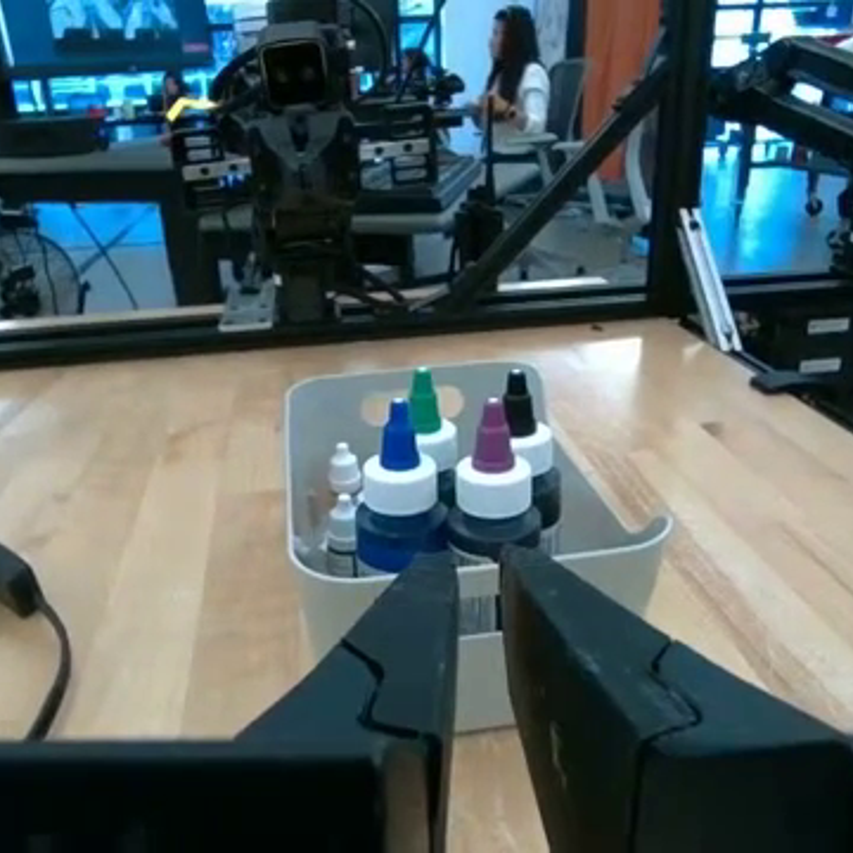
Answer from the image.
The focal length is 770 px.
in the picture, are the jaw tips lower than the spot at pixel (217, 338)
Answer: Yes.
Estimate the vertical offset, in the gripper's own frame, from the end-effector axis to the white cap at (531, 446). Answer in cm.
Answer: 4.8 cm down.
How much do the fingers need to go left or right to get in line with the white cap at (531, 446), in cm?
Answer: 3.9 cm to the right.
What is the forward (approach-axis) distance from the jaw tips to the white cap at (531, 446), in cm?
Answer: 17.4 cm.
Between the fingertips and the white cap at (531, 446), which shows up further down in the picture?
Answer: The fingertips.
